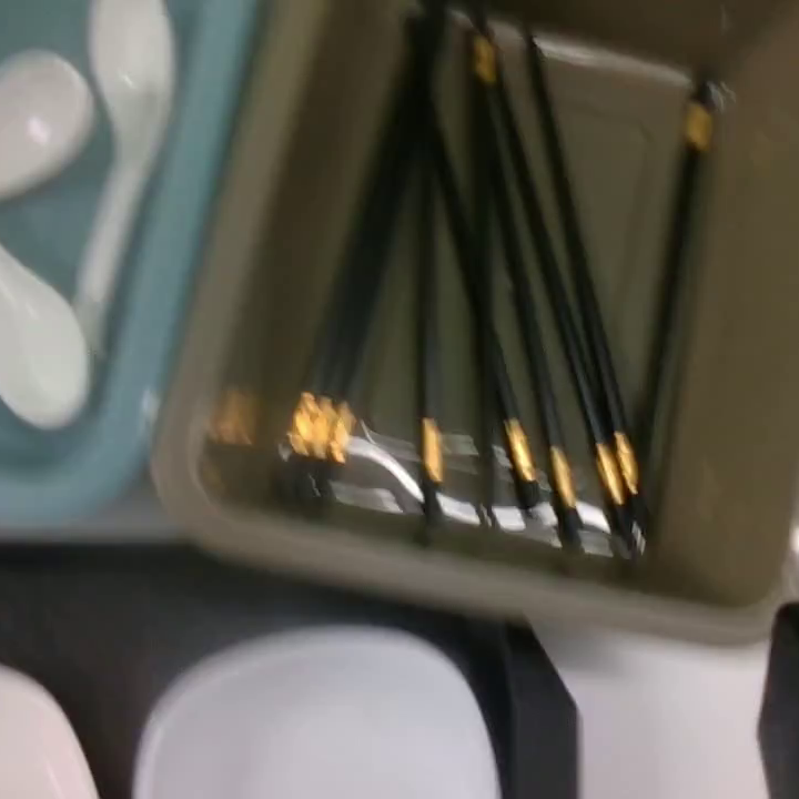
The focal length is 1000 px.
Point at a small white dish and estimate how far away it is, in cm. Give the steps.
Pixel: (331, 714)
Edges: (153, 713), (479, 713)
Span in pixels = 479 − 153 = 326 px
Actual span ≈ 12.1 cm
Depth = focal length × actual span / span in pixels = 1000 × 12.1 / 326 = 37.1 cm
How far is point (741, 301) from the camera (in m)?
0.408
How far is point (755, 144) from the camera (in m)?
0.433
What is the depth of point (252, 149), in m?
0.333
